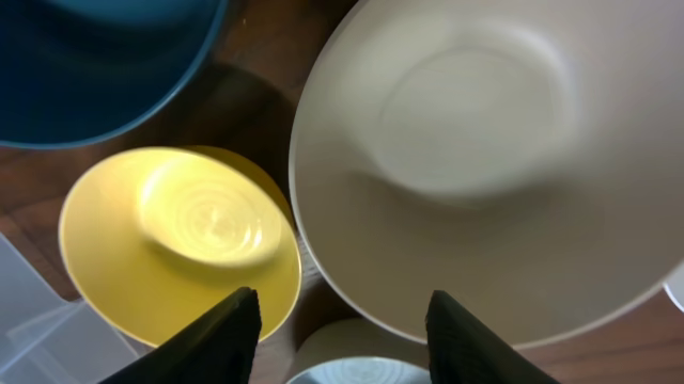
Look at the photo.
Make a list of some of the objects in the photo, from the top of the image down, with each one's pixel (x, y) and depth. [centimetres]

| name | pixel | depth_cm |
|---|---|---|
| blue bowl | [73, 73] | 17.1 |
| beige bowl | [521, 161] | 19.4 |
| yellow bowl | [153, 238] | 21.7 |
| clear plastic container | [46, 338] | 24.9 |

